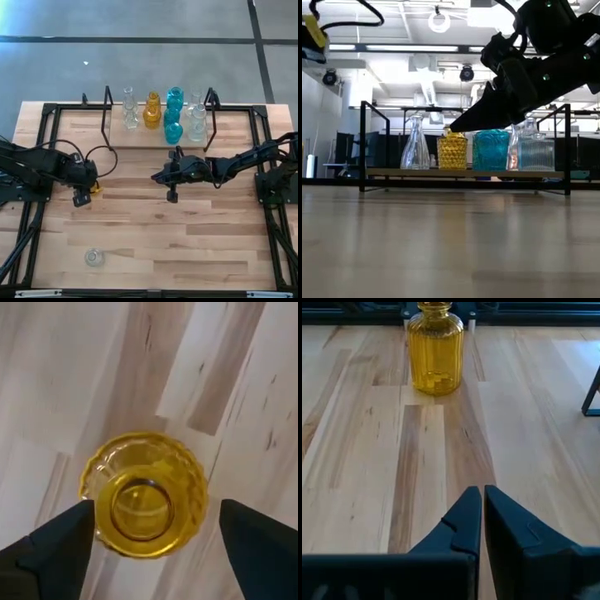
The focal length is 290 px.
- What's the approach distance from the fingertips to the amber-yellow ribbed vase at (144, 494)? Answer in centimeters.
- 0.6 cm.
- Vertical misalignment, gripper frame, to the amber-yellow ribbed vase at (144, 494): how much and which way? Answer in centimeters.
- Up by 0.6 cm.
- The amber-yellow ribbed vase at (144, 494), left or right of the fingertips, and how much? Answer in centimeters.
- Left by 0.6 cm.
